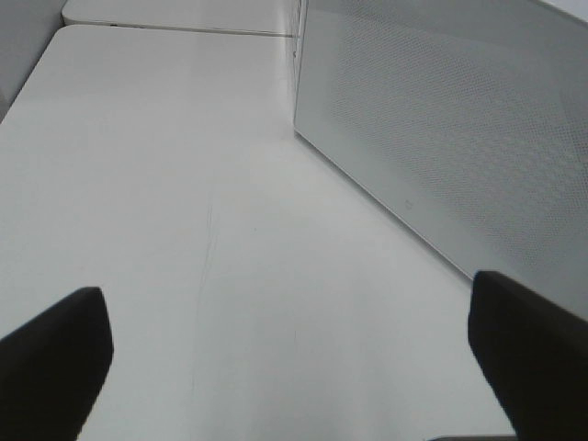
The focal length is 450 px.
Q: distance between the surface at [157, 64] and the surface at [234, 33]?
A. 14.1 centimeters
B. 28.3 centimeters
A. 14.1 centimeters
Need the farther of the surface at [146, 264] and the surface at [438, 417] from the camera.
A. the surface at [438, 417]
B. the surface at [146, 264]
B. the surface at [146, 264]
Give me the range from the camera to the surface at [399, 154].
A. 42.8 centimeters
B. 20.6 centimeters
A. 42.8 centimeters
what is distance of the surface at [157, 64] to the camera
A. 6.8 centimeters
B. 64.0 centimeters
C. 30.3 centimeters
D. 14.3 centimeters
B. 64.0 centimeters
